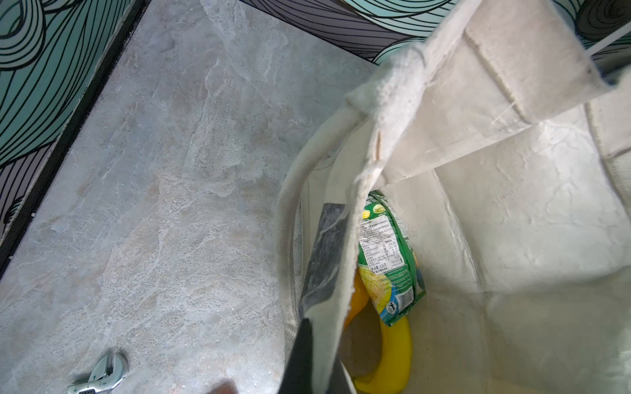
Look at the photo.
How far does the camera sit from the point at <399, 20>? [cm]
42 cm
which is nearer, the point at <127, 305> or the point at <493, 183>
The point at <493, 183>
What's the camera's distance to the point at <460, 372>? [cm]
23 cm
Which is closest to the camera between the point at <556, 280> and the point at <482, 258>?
The point at <556, 280>
